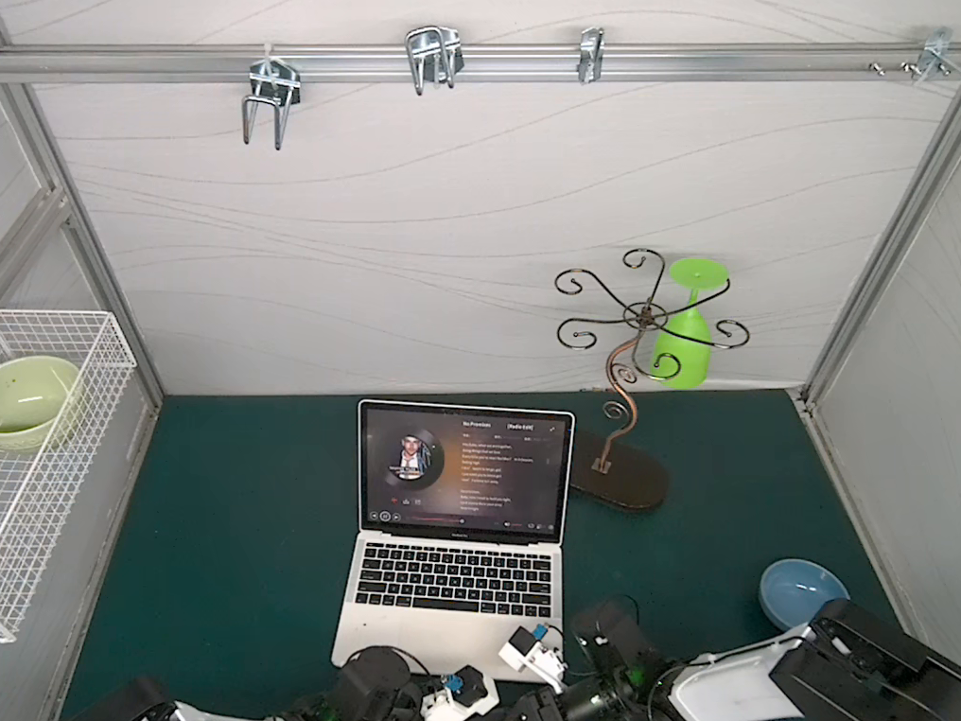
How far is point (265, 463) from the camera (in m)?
1.178
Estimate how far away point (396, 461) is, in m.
1.003
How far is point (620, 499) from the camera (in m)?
1.074
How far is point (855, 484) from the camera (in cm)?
117.3
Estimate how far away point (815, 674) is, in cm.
50.1
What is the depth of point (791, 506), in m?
1.101
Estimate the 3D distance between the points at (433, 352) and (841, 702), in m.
0.864
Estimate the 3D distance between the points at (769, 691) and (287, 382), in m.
0.965
